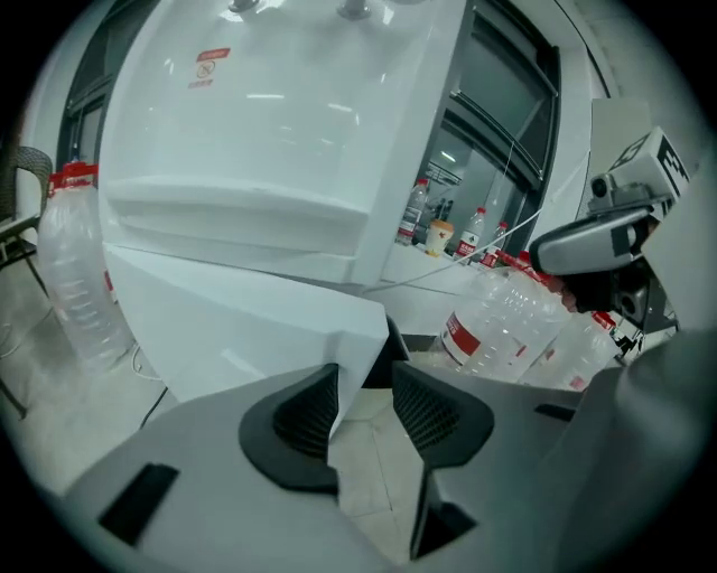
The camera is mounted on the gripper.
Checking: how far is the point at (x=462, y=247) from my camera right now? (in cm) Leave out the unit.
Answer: 55.5
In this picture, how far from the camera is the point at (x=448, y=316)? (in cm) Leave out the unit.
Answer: 58.5
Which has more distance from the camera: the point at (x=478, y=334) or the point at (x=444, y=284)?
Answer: point at (x=444, y=284)
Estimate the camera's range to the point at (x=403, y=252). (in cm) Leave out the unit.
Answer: 49.2
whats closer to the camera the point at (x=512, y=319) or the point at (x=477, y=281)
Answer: point at (x=512, y=319)
